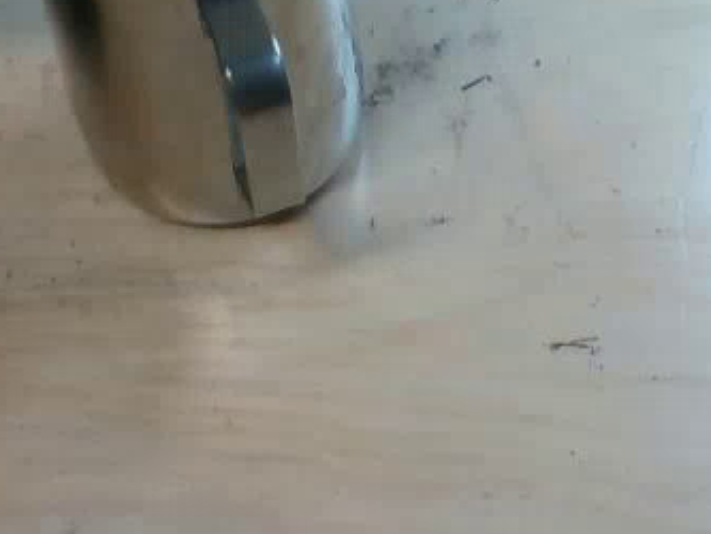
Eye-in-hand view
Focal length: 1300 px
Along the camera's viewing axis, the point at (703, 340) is 32.4 centimeters out.
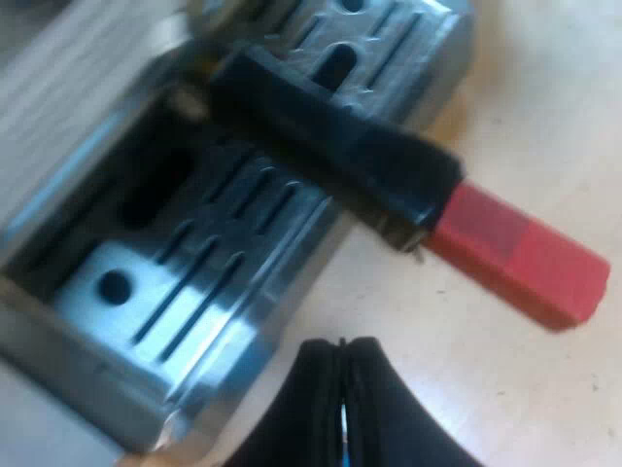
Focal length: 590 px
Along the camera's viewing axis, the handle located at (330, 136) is 16.5 centimeters out.
